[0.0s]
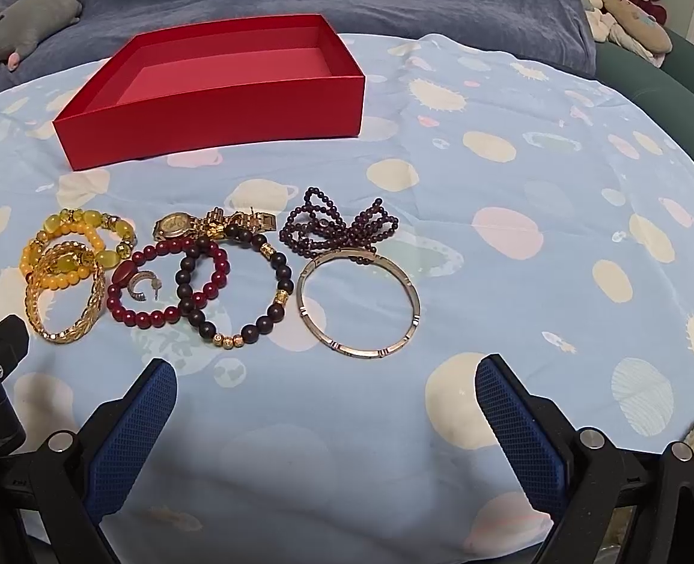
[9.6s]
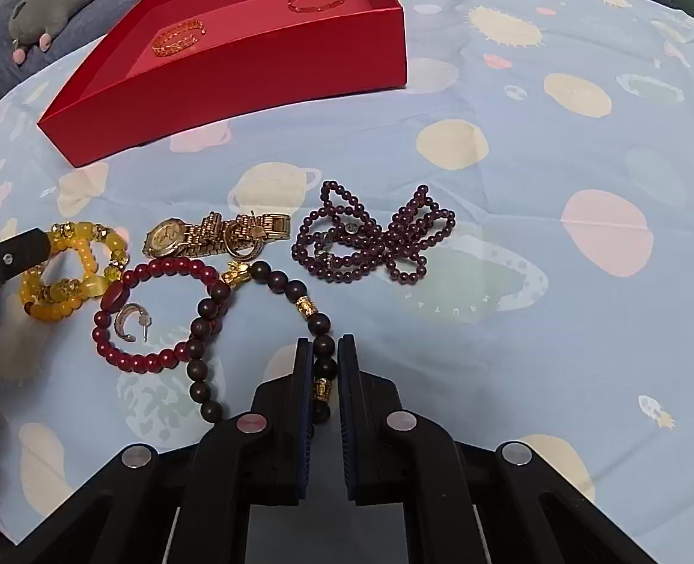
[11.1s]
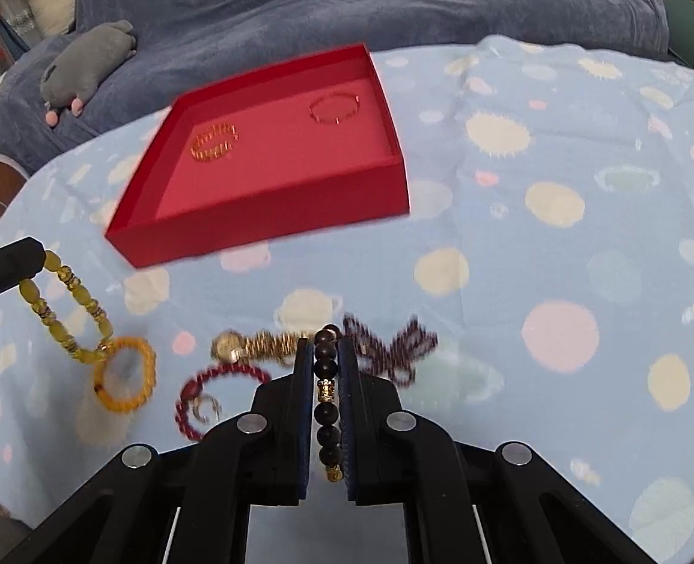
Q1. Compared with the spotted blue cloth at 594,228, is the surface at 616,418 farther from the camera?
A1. No

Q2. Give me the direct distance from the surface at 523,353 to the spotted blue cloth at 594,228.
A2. Looks like 112 mm.

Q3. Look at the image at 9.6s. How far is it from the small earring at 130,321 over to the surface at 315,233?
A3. Around 91 mm, point to point.

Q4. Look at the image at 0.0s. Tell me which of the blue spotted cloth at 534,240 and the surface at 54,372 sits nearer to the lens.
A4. Should be the surface at 54,372.

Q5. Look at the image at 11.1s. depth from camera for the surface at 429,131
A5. Looks like 312 mm.

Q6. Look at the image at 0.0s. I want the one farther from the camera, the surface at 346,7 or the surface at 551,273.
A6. It's the surface at 346,7.

